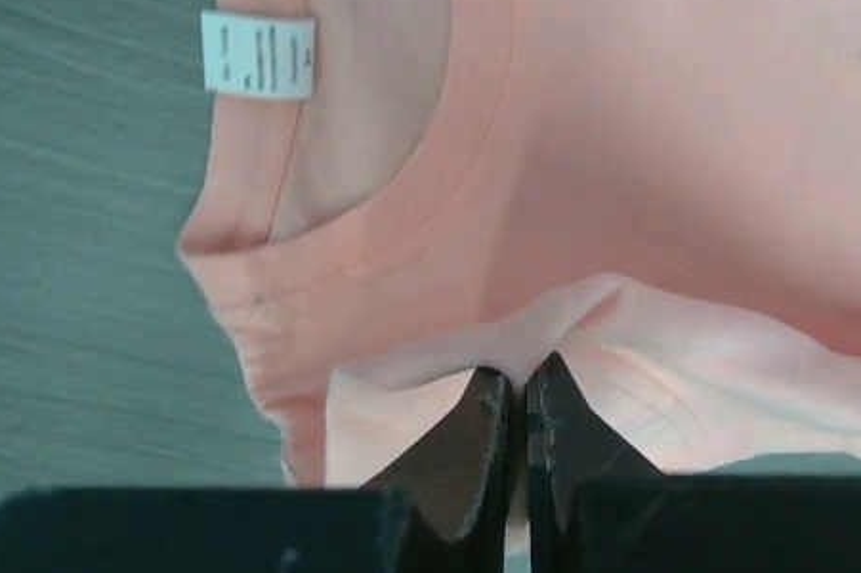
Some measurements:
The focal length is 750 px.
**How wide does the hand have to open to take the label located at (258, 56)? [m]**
The label located at (258, 56): about 0.025 meters.

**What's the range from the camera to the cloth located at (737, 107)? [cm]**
The depth is 26.0 centimeters.

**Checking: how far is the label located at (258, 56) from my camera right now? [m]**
Maybe 0.237 meters.

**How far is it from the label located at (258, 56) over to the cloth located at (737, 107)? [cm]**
16.0 centimeters or so.

